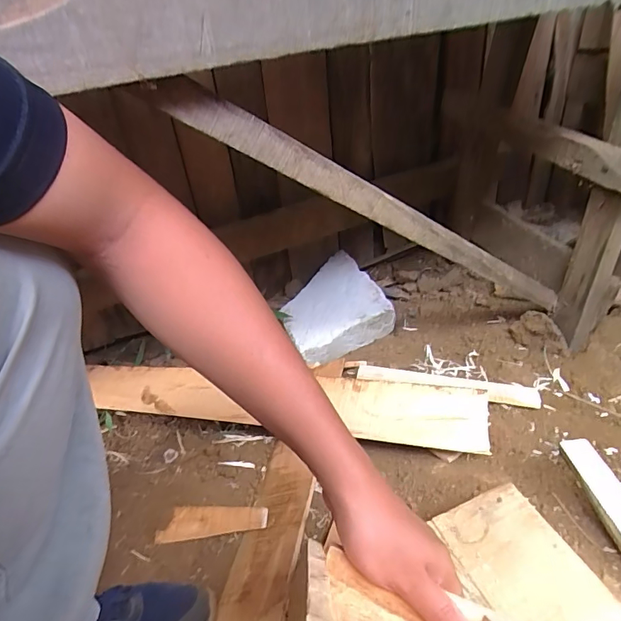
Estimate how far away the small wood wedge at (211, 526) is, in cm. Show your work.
Opposite edges: (156, 531), (268, 516)
Real size ≈ 14.7 cm
Size in pixels = √((268 − 156)² + (531 − 516)²) = 113 px
Focal length ≈ 430 px
Distance = focal length × real size / size in pixels = 430 × 14.7 / 113 = 55.9 cm
